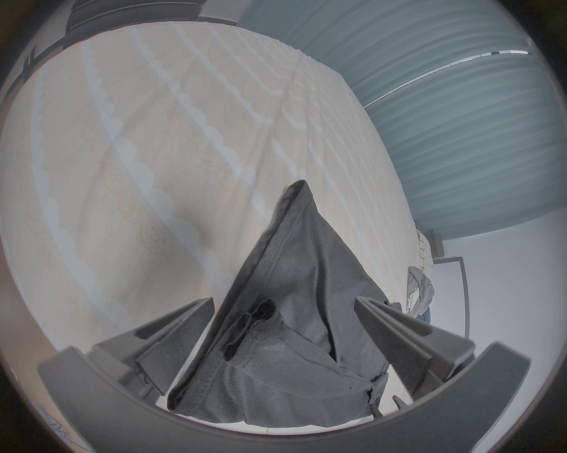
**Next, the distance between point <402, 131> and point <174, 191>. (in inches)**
63.3

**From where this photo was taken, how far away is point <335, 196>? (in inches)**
9.8

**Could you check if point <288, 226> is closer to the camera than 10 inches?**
Yes

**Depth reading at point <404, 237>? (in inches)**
24.9

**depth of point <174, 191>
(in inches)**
4.1

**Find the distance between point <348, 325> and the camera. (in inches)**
7.6

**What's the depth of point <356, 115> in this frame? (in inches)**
21.4

